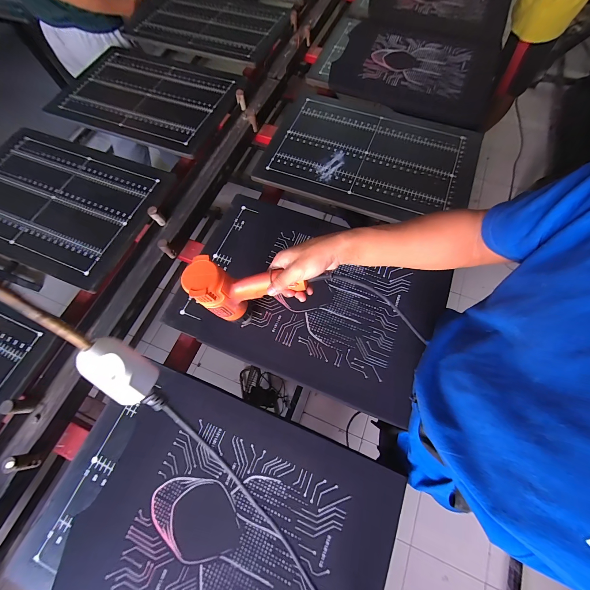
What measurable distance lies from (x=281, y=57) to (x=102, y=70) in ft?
2.233

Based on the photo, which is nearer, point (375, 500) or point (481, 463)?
point (481, 463)

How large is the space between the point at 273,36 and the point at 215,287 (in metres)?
1.221

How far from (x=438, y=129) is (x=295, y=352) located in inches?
32.29

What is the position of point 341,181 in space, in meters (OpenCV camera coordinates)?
(0.135, -0.329, 0.752)

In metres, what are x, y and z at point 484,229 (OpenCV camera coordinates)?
(0.265, -0.091, 0.360)

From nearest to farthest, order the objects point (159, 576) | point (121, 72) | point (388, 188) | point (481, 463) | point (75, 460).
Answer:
point (481, 463)
point (159, 576)
point (75, 460)
point (388, 188)
point (121, 72)

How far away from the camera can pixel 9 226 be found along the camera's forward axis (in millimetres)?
734

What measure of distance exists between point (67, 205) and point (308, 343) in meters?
0.789

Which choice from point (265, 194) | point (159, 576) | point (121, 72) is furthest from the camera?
point (121, 72)

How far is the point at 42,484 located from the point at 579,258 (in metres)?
2.023

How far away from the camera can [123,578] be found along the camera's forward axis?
446 millimetres

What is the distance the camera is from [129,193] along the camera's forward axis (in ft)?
2.504

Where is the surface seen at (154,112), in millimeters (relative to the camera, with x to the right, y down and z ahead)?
(-491, -638, 914)

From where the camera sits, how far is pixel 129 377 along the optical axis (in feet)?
0.793

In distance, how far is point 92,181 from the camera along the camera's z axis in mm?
789

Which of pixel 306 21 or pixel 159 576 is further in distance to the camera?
pixel 306 21

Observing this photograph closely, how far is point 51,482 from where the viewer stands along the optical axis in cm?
129.6

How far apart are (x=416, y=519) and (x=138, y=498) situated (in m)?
1.372

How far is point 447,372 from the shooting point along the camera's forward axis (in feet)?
1.213

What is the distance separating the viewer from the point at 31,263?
68.8 cm

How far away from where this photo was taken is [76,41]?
1.053m

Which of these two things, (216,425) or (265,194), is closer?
(216,425)
